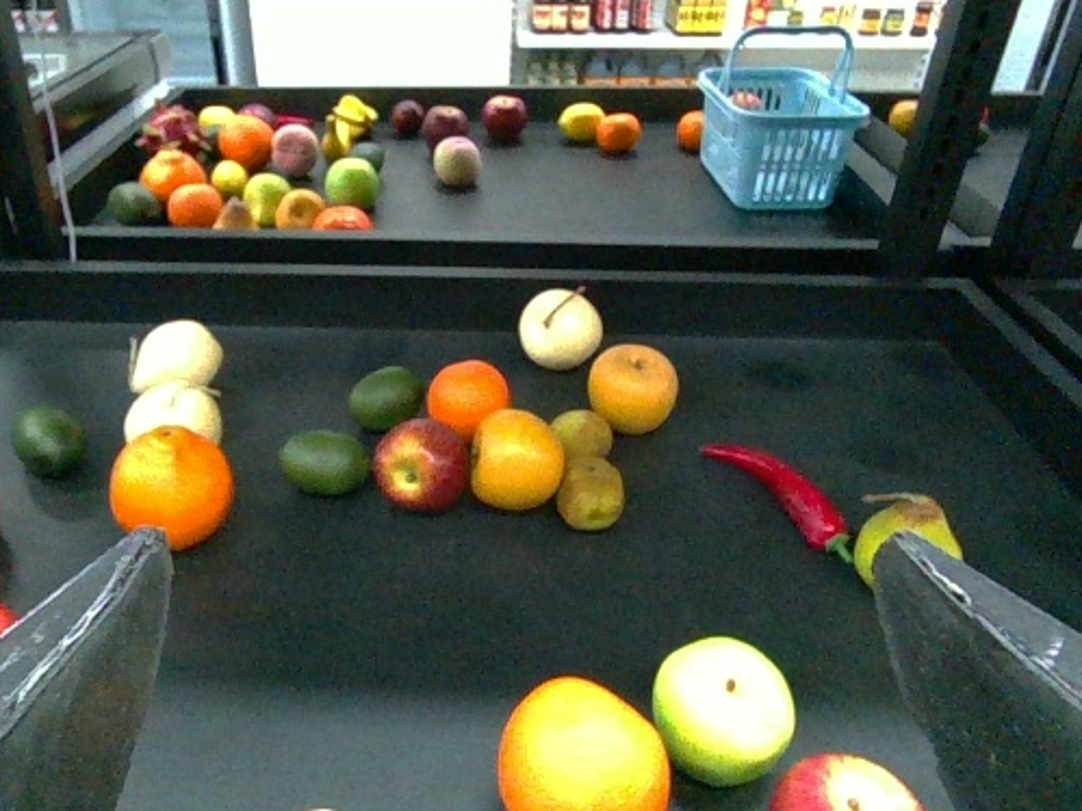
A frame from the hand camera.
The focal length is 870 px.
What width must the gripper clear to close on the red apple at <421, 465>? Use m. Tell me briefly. 0.080 m
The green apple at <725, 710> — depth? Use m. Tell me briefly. About 0.504 m.
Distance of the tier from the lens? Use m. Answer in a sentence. The camera is 0.608 m from the tier.
